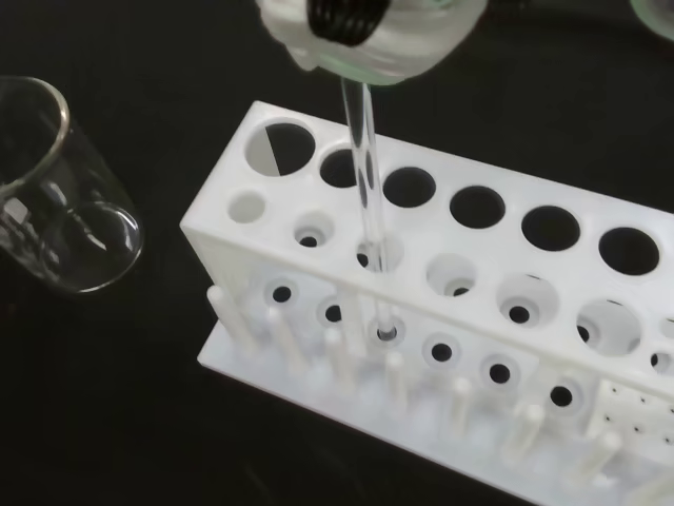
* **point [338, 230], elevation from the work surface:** 3.6in
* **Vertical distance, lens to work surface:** 12.2in
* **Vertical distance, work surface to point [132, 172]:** 0.0in
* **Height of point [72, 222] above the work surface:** 2.1in
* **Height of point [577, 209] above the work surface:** 3.6in
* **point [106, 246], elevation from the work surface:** 0.9in
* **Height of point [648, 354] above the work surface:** 3.6in
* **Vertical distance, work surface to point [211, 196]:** 3.6in
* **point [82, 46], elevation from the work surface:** 0.0in
